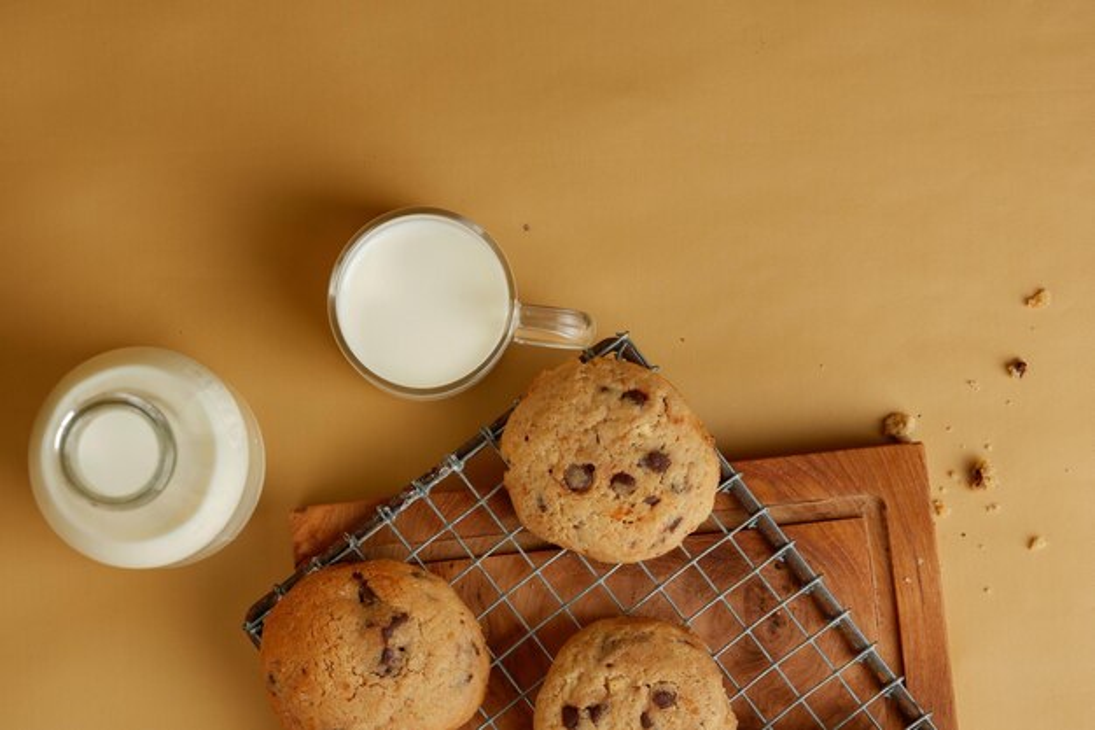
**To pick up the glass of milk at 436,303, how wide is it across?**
8 cm

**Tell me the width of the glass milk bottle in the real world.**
9 cm

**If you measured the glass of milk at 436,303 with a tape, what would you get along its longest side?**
11 cm

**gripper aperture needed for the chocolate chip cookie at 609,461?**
9 cm

